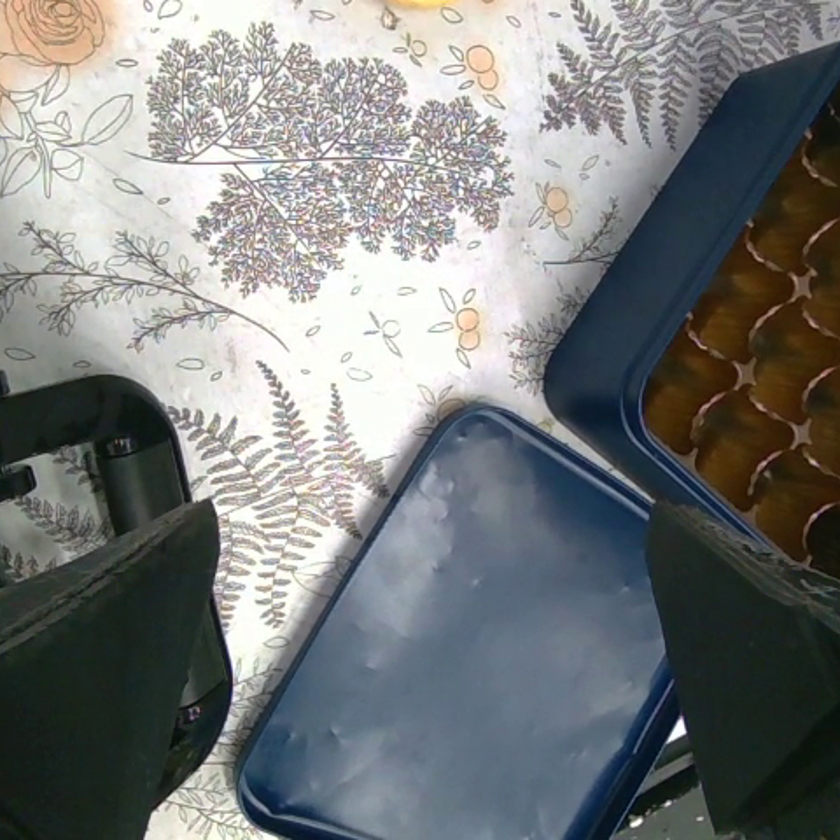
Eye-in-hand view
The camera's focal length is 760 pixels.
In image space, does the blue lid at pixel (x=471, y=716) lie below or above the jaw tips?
In the photo, the blue lid at pixel (x=471, y=716) is below the jaw tips.
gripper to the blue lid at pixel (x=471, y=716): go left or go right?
Looks like right.
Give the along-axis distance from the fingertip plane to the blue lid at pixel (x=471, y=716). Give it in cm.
3 centimetres along the approach axis.
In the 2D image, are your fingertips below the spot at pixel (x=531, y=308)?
Yes.
